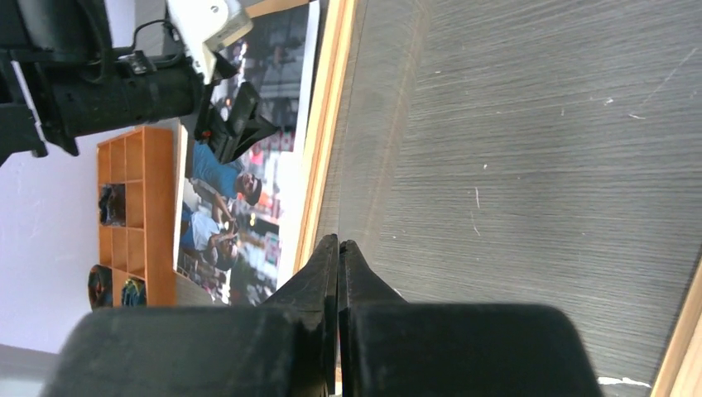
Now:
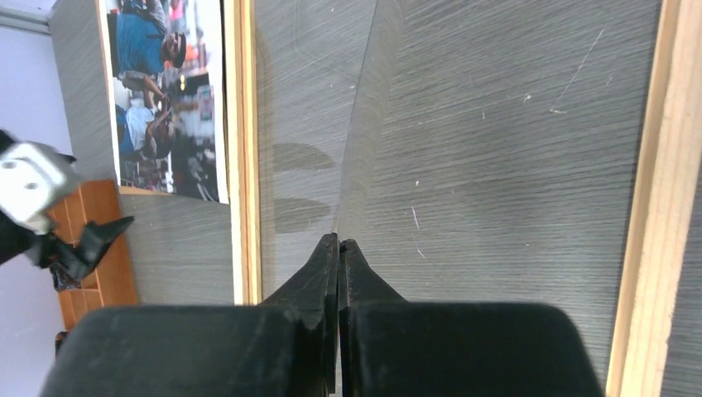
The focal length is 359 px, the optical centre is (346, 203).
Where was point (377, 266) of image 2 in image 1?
[431, 238]
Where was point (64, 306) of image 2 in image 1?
[101, 242]
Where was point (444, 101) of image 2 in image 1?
[527, 95]
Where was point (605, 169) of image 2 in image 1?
[673, 174]
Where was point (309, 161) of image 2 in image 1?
[380, 135]
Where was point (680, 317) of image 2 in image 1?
out of view
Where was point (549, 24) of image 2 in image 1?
[644, 37]
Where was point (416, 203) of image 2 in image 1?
[481, 184]
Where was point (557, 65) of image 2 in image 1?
[644, 75]
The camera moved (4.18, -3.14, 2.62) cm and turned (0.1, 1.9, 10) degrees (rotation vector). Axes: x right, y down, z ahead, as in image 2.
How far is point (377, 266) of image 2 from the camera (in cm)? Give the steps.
In image 1: (431, 238)
Lens distortion: small
Without the rotation = (431, 238) rotated by (-0.1, -1.9, -10) degrees = (423, 224)
Shift in x = 423 - 377 = 46 px
Pixels from centre = 423 - 346 = 77 px
Depth = (focal length * move right - pixels from centre * move ahead) / shift = (359 * 4.18 - 77 * 2.62) / 46 = (1500.62 - 201.74) / 46 = 1298.88 / 46 = 28.2 cm
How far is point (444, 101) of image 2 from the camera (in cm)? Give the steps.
In image 1: (527, 95)
Lens distortion: small
Without the rotation = (527, 95) rotated by (-0.1, -1.9, -10) degrees = (491, 69)
Shift in x = 491 - 444 = 47 px
Pixels from centre = 491 - 346 = 145 px
Depth = (focal length * move right - pixels from centre * move ahead) / shift = (359 * 4.18 - 145 * 2.62) / 47 = (1500.62 - 379.9) / 47 = 1120.72 / 47 = 23.8 cm
